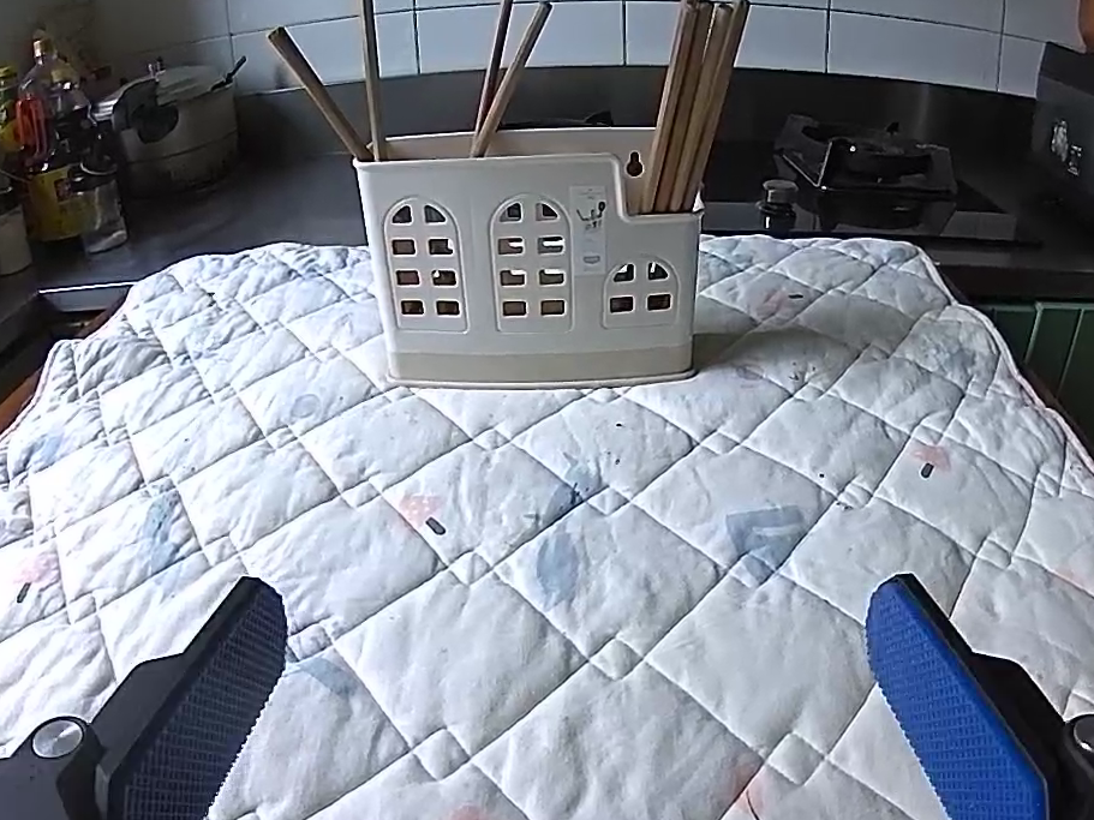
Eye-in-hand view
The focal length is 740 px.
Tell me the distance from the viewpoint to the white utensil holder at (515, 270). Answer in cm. It's 41.4 cm away.
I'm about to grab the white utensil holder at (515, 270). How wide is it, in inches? Somewhere near 7.4 in.
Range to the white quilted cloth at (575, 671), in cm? About 27.1 cm.
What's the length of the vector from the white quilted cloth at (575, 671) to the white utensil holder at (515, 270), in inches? ~9.0 in
